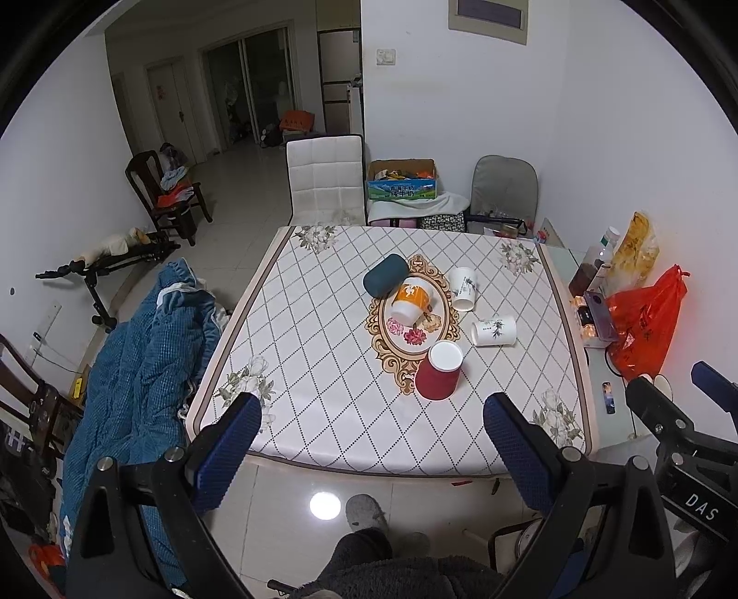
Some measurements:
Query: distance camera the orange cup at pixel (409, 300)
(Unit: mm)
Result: Approximately 583 mm.
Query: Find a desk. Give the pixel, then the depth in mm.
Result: (323, 369), 560 mm
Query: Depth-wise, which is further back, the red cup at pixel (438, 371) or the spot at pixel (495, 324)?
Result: The spot at pixel (495, 324) is further.
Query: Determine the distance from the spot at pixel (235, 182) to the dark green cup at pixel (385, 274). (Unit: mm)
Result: Best guess: 3114 mm.
